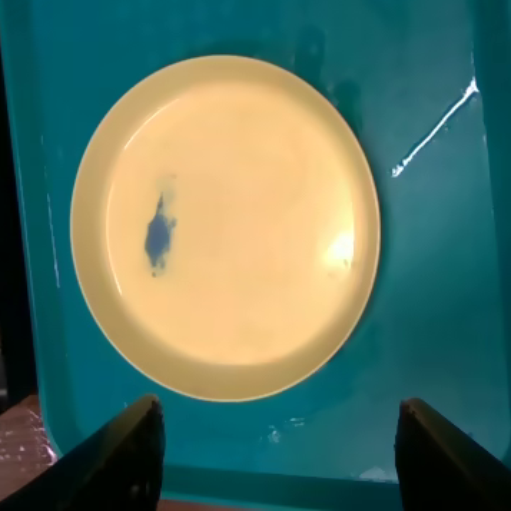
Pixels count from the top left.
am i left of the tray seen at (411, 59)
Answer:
yep
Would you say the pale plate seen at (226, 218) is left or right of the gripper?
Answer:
left
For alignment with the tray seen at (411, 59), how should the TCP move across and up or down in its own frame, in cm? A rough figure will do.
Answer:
right: 7 cm; up: 6 cm
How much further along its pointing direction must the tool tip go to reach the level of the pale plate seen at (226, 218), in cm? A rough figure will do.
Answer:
18 cm
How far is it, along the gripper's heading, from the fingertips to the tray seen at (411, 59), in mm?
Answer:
177 mm
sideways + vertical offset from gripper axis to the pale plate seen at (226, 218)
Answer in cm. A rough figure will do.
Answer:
left: 3 cm; down: 2 cm
